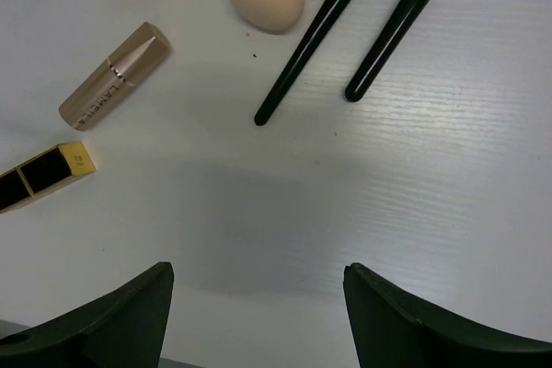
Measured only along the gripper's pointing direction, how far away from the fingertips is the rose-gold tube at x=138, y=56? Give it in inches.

4.9 inches

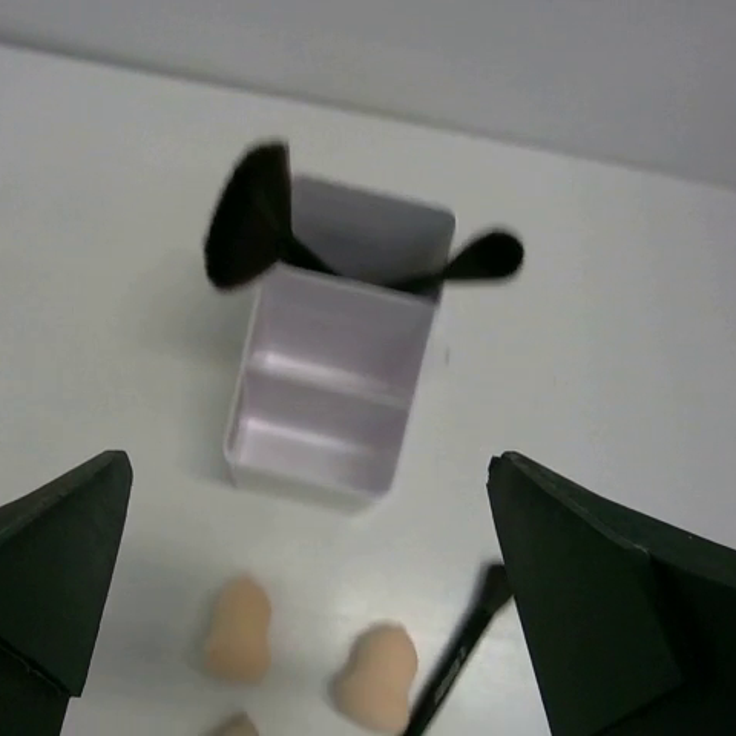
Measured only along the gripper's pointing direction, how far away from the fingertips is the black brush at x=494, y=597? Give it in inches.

2.2 inches

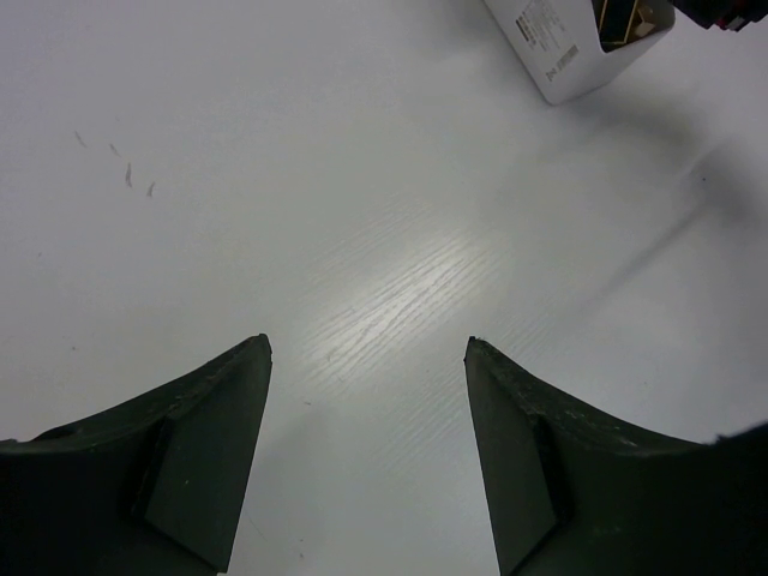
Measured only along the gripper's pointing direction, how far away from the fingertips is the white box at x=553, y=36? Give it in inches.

13.0 inches

